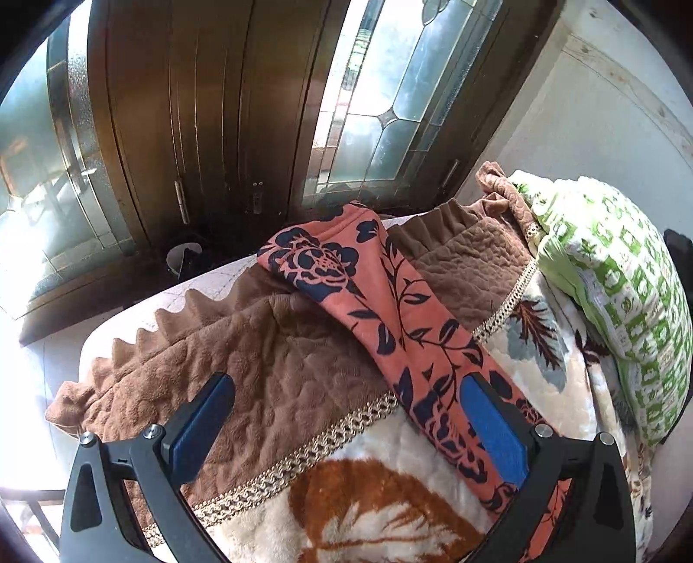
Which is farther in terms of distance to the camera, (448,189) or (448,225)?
(448,189)

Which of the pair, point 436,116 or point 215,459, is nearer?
point 215,459

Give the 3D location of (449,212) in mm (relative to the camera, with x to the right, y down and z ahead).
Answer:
(125, -101, 289)

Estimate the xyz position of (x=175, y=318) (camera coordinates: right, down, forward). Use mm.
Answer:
(-117, 15, 156)

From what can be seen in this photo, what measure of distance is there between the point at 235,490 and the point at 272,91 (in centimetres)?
52.7

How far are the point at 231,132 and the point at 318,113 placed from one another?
174mm

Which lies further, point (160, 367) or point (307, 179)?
point (307, 179)

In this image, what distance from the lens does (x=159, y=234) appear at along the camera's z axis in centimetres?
48.5

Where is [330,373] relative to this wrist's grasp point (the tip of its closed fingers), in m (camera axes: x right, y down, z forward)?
(-0.010, 0.016, 0.042)

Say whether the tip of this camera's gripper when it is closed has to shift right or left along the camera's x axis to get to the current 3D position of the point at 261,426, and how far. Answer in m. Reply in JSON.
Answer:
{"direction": "left", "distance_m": 0.050}

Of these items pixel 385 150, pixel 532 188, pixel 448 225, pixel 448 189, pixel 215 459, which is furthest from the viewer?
pixel 448 189

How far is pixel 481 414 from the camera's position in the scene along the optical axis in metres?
0.087

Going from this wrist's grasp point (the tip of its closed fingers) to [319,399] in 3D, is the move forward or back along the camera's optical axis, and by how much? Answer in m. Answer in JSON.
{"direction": "forward", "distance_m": 0.029}

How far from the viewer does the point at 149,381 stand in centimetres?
12.4

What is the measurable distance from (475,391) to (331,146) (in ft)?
1.914

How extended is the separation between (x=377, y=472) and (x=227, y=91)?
0.526 meters

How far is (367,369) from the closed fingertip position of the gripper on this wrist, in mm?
55

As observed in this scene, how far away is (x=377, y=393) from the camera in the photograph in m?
0.170

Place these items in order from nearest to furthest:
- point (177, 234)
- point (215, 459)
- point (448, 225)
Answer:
point (215, 459), point (448, 225), point (177, 234)

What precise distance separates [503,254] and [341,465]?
11.96 inches

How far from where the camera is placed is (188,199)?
17.91 inches

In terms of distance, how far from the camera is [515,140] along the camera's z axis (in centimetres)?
65.4

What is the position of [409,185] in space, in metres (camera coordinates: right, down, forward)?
(0.201, -0.350, 0.764)

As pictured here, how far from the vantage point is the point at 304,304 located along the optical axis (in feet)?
0.613

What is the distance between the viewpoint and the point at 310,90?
373mm

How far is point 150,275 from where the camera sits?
0.525 meters

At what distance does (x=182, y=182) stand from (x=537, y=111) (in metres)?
1.027
